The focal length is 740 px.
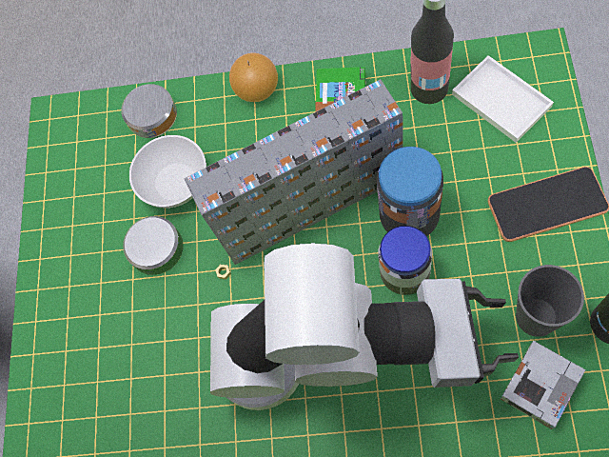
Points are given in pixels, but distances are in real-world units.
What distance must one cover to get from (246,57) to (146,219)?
0.976ft

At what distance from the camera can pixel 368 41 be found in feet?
7.039

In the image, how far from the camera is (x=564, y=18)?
209.0cm

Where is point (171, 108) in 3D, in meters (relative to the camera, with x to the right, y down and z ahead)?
(-0.213, -0.193, 1.182)

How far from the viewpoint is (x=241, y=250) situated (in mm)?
1069

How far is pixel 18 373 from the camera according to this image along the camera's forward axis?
1.085m

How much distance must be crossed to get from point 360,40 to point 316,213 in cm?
120.2

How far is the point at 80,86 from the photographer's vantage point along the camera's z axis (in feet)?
7.274

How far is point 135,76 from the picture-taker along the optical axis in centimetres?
220.4

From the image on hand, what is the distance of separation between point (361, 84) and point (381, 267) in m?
0.322

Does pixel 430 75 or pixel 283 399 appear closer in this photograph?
pixel 283 399

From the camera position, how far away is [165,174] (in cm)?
117.0

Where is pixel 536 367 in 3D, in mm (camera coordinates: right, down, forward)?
(305, 184, 967)

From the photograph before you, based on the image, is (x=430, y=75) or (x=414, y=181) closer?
(x=414, y=181)

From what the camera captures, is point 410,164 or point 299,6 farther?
point 299,6

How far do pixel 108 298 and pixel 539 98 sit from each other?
28.58 inches

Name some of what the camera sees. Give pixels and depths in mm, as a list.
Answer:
- box (542, 385): 958 mm
- jar (404, 259): 967 mm
- can (152, 245): 1094 mm

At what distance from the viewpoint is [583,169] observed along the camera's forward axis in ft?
3.541
